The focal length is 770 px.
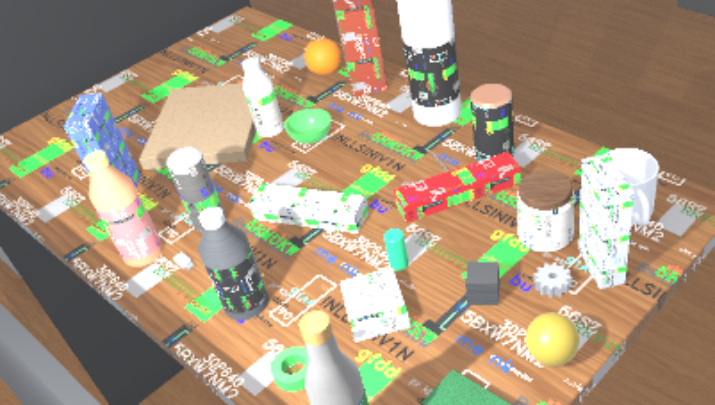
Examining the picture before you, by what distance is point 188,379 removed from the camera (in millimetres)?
2135

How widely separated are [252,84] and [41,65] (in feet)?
1.602

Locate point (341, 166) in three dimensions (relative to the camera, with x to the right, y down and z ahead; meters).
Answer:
(-0.026, -0.061, 1.328)

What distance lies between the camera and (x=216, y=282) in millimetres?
1053

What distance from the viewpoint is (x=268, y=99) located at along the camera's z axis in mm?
1389

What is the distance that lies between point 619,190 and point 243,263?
49.7 cm

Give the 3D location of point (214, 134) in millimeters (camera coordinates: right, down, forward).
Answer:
(-253, -121, 1423)

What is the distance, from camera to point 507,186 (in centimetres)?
120.9

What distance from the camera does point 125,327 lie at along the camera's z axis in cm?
197.4

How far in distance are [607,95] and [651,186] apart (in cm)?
186.5

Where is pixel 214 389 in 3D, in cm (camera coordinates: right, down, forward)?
(-18.7, 24.7, 102.7)

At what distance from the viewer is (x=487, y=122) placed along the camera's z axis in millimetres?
1202

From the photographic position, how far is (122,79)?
66.28 inches

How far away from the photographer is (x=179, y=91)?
61.39 inches

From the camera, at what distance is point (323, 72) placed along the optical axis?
1544 millimetres

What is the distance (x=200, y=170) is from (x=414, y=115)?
0.413 meters
